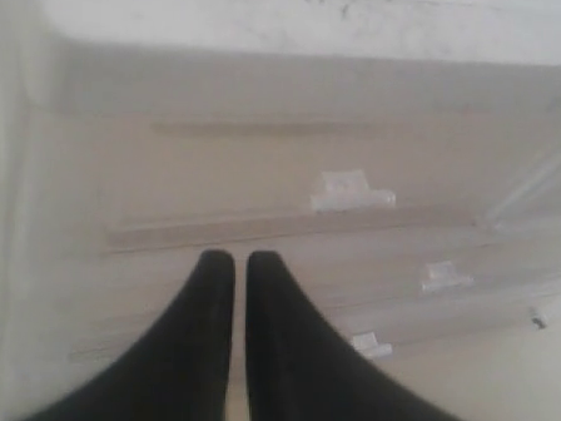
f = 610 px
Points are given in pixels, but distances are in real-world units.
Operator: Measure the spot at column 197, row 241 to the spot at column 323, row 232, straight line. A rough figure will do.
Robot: 0.04 m
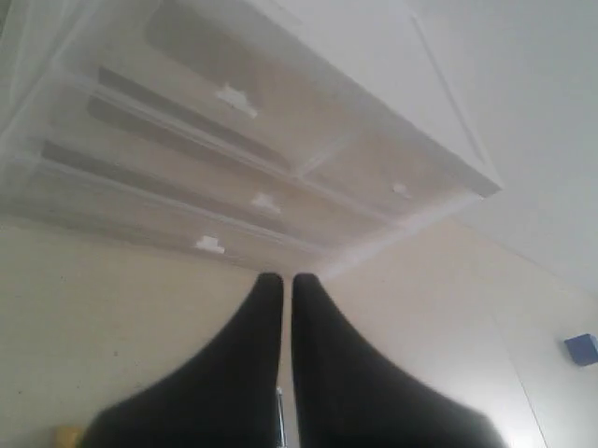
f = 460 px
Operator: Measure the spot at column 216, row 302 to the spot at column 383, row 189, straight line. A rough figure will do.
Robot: 0.18 m
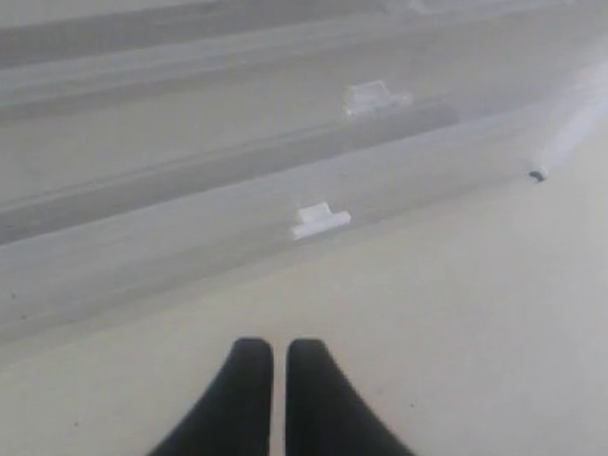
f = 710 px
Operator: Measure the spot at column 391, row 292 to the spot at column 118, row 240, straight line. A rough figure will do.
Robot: 0.14 m
